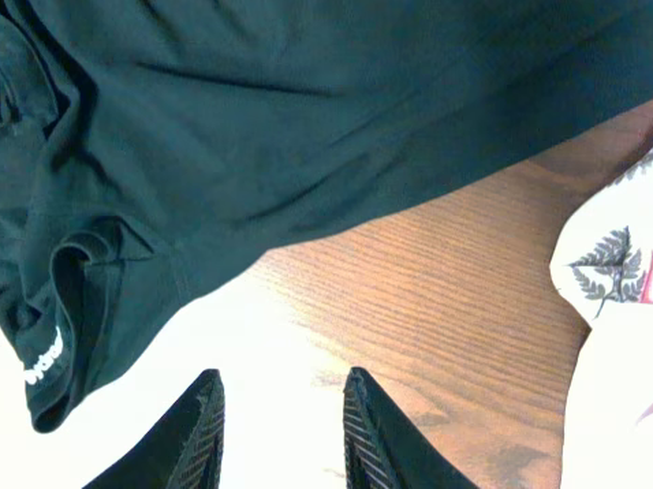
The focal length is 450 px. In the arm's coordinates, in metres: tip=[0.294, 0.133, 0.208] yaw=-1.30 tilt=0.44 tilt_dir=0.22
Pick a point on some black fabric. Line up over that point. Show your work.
Black fabric: pixel (149, 138)
Where the gripper would land: (278, 292)
Error right in the picture ≈ -0.091 m
Error up in the picture ≈ 0.107 m
Picture right, in the arm's axes = (cos(yaw), sin(yaw)) = (cos(-1.30), sin(-1.30)) = (0.267, -0.964)
Picture up, in the arm's axes = (-sin(yaw), cos(yaw)) = (0.964, 0.267)
Move = error right * picture right + error up * picture up = -0.091 * (0.267, -0.964) + 0.107 * (0.964, 0.267) = (0.079, 0.116) m
New position = tip + move = (0.294, 0.133) + (0.079, 0.116) = (0.373, 0.249) m
Distance to move = sqrt(0.079^2 + 0.116^2) = 0.140 m
Lined up before moving (within 0.02 m)? 0.140 >= 0.02, so no
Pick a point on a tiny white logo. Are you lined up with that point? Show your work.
Tiny white logo: pixel (34, 373)
Where the gripper would land: (278, 292)
Error right in the picture ≈ -0.165 m
Error up in the picture ≈ -0.055 m
Picture right, in the arm's axes = (cos(yaw), sin(yaw)) = (cos(-1.30), sin(-1.30)) = (0.267, -0.964)
Picture up, in the arm's axes = (-sin(yaw), cos(yaw)) = (0.964, 0.267)
Move = error right * picture right + error up * picture up = -0.165 * (0.267, -0.964) + (-0.055) * (0.964, 0.267) = (-0.097, 0.144) m
New position = tip + move = (0.294, 0.133) + (-0.097, 0.144) = (0.197, 0.277) m
Distance to move = sqrt((-0.097)^2 + 0.144^2) = 0.174 m
Lined up (within 0.02 m)? 0.174 >= 0.02, so no
